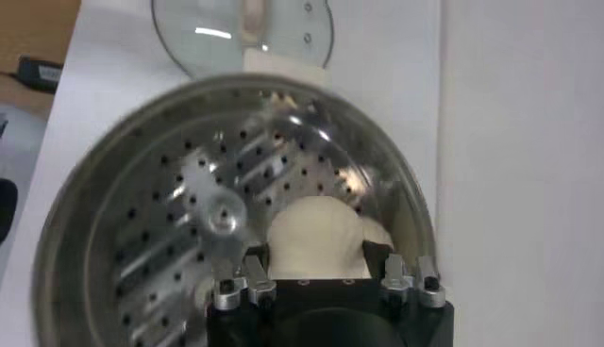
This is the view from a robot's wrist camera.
Looking through the camera, the tray seen at [179, 226] is about 11.0 inches away.
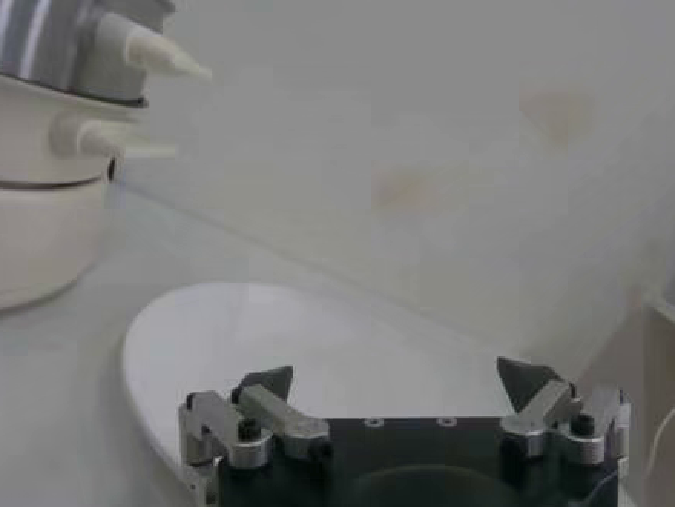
Looking through the camera, the flat white plate seen at [342, 347] is about 18.6 inches away.
